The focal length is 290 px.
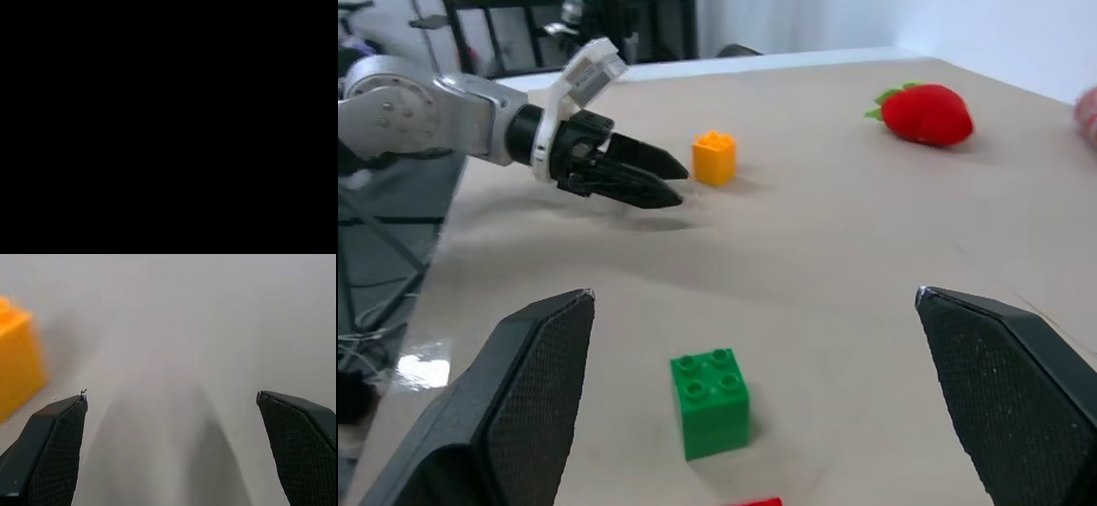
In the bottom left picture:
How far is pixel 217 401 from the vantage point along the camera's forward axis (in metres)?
0.150

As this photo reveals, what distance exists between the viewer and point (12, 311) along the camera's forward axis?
0.357 ft

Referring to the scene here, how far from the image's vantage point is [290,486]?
0.080 m

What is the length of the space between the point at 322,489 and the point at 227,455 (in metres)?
0.064

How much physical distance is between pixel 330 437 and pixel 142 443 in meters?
0.079

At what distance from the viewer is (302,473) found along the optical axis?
0.075m

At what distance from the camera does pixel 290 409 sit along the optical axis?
3.27 inches

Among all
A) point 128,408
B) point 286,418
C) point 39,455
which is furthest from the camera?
point 128,408

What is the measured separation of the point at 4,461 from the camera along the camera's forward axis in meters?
0.059

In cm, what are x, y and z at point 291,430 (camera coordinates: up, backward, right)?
(-1.4, -8.2, 3.4)

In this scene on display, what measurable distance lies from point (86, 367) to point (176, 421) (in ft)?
0.181

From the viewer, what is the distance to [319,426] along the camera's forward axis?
2.79 inches

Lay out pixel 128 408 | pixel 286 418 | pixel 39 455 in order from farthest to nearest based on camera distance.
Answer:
pixel 128 408 > pixel 286 418 > pixel 39 455

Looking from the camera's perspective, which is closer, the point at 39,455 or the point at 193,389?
the point at 39,455

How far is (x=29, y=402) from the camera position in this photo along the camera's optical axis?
0.426 ft

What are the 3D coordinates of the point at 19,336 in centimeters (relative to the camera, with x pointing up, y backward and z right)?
(1.7, -10.9, -5.9)

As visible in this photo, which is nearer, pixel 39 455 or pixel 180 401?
pixel 39 455

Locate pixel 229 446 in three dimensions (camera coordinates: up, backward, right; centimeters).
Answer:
(-3.1, -13.2, 2.8)

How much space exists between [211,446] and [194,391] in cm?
3.3

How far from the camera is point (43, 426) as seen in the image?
6.8 centimetres

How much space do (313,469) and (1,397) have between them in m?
0.114

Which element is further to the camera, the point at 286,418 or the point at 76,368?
the point at 76,368

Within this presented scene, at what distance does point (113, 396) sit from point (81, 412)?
0.154ft
